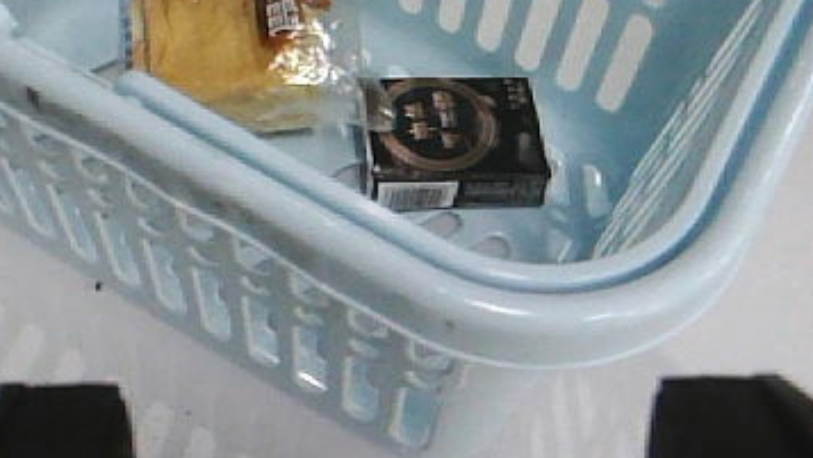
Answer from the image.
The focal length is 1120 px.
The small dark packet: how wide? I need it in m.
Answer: Best guess: 0.069 metres.
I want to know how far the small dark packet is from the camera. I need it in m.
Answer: I'd say 0.441 metres.
